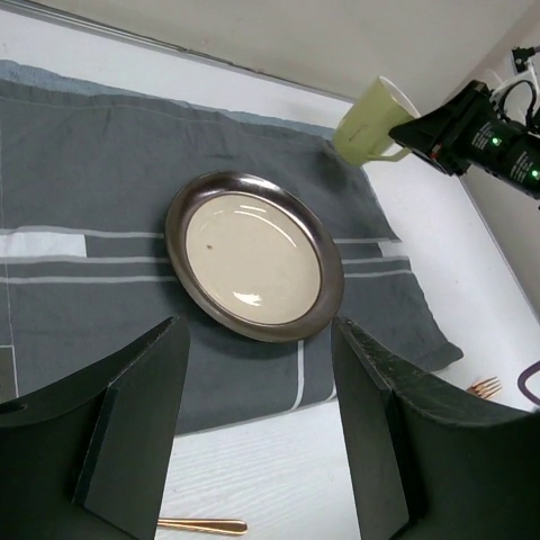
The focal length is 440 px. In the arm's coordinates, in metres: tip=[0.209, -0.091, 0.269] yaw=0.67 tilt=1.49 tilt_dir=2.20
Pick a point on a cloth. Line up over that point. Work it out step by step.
Cloth: pixel (80, 173)
Spot straight below the gripper: (109, 461)
Offset right in the image ≈ -0.086 m
Offset up in the image ≈ 0.272 m
Image right, in the arm's axes = (cos(yaw), sin(yaw)) = (cos(0.67), sin(0.67)) = (0.784, 0.621)
Image up, in the arm's axes = (-sin(yaw), cos(yaw)) = (-0.621, 0.784)
Move = offset right × image right + offset up × image up = -0.086 × (0.784, 0.621) + 0.272 × (-0.621, 0.784) = (-0.236, 0.160) m
Target = tip + move = (0.209, -0.091) + (-0.236, 0.160) = (-0.027, 0.069) m
Length of the move = √((-0.236)² + 0.160²) = 0.285 m
Lined up before moving (within 0.02 m)? 0.285 ≥ 0.02, so no
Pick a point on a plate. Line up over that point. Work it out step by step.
Plate: pixel (252, 253)
Spot straight below the gripper: (109, 461)
Offset right in the image ≈ 0.114 m
Offset up in the image ≈ 0.237 m
Image right, in the arm's axes = (cos(yaw), sin(yaw)) = (cos(0.67), sin(0.67)) = (0.784, 0.621)
Image up, in the arm's axes = (-sin(yaw), cos(yaw)) = (-0.621, 0.784)
Move = offset right × image right + offset up × image up = 0.114 × (0.784, 0.621) + 0.237 × (-0.621, 0.784) = (-0.058, 0.257) m
Target = tip + move = (0.209, -0.091) + (-0.058, 0.257) = (0.151, 0.166) m
Length of the move = √((-0.058)² + 0.257²) = 0.263 m
Lined up before moving (within 0.02 m)? 0.263 ≥ 0.02, so no
